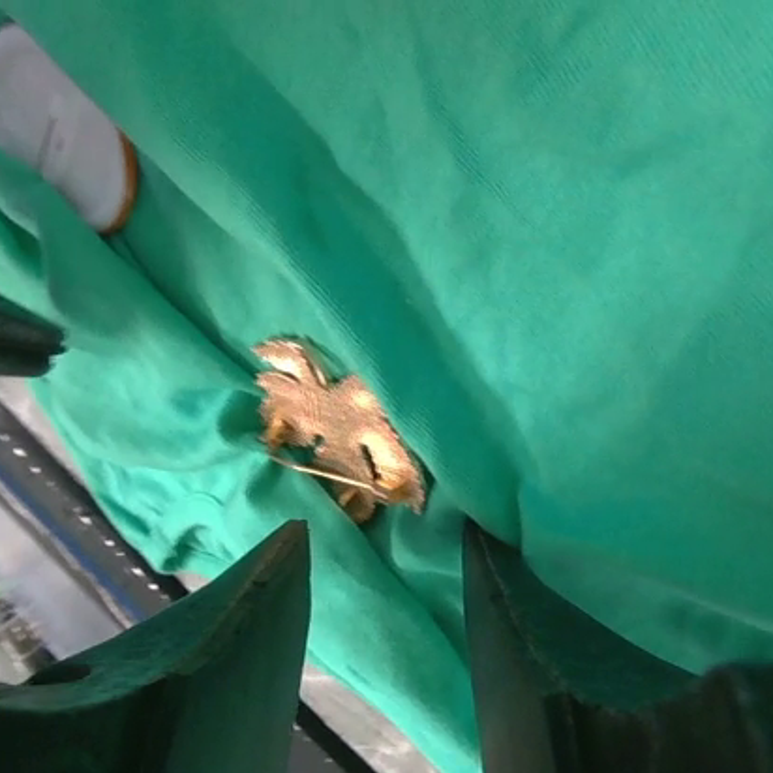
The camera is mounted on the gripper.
How far off is the fabric seen at (648,261) from the hand's fingertips in cm? Number only.
8.1
The tiny orange-gold star-shaped brooch seen at (318,413) — how far ahead of the fingertips along the approach axis in cm? Number only.
2.1
Is the gripper more to the left than the tiny orange-gold star-shaped brooch seen at (318,413) is? Reply YES or NO.
NO.
